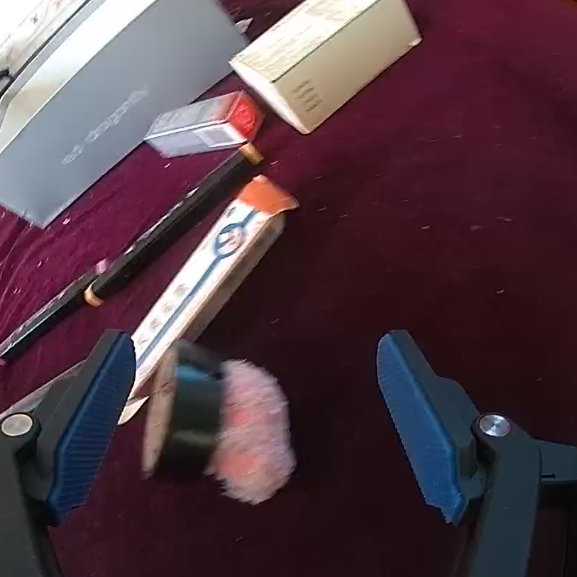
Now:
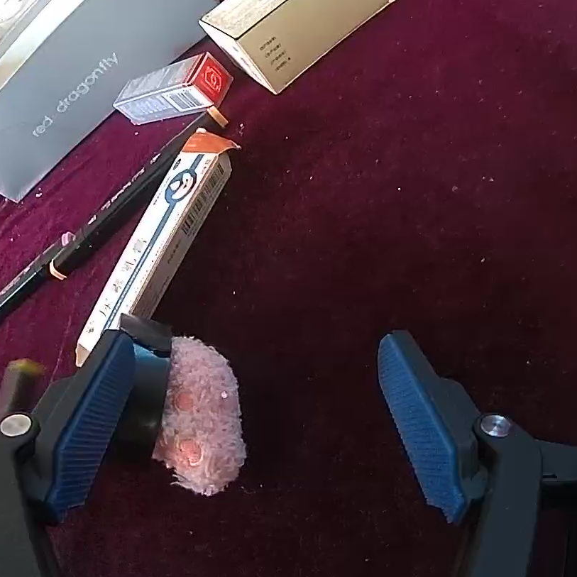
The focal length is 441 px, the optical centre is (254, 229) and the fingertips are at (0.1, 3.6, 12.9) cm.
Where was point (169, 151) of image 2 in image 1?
[205, 187]
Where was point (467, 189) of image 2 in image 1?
[485, 227]
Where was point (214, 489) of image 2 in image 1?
[263, 497]
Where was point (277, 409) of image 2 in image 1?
[319, 423]
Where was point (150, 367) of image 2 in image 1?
[196, 385]
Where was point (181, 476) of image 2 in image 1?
[233, 487]
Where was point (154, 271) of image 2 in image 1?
[201, 301]
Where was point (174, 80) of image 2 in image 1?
[208, 117]
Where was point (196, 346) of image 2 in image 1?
[249, 368]
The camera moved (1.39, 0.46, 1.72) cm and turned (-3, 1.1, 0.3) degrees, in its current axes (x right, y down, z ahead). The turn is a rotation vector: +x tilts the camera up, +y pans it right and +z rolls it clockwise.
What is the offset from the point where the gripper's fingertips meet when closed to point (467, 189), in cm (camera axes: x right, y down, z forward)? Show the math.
Match in image 1: (485, 227)
Lens distortion: too large to triangulate
Depth: about 13.9 cm
Right of the camera: about 7.4 cm
Down from the camera: about -1.4 cm
From the fingertips = (right, down, depth) - fingertips = (7.4, -1.4, 13.9) - (0.1, 3.6, 12.9) = (7.3, -5.0, 1.0) cm
Is that point where the fingertips would close? no
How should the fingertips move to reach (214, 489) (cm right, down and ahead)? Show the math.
Match in image 1: (263, 497)
Lens distortion: too large to triangulate
Depth: about 11.7 cm
Right of the camera: about -1.2 cm
Down from the camera: about 7.9 cm
From the fingertips = (right, down, depth) - fingertips = (-1.2, 7.9, 11.7) - (0.1, 3.6, 12.9) = (-1.3, 4.3, -1.2) cm
Is that point where the fingertips would close? no
